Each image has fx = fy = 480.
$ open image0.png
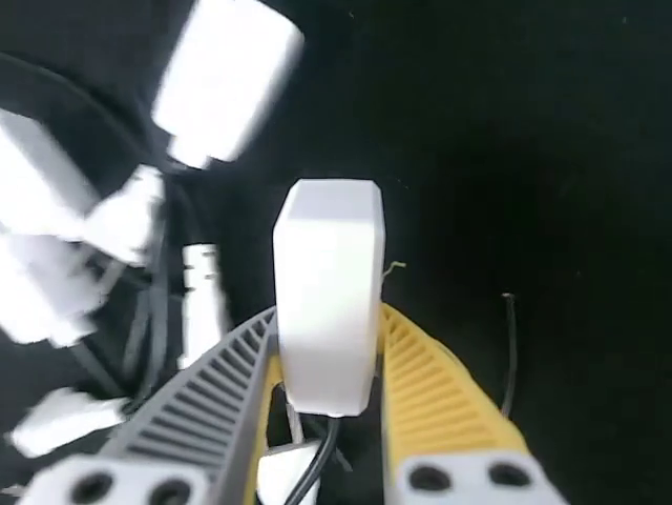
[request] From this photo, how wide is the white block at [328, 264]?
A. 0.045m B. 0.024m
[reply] B. 0.024m
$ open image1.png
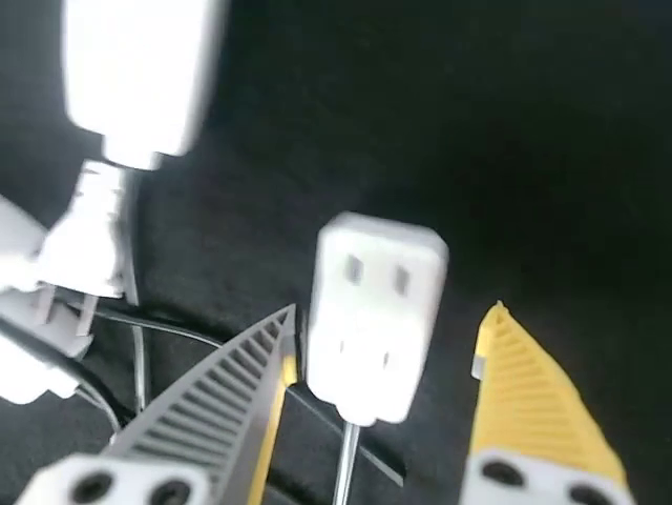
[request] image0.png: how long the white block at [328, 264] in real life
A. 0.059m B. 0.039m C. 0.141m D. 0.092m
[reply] A. 0.059m
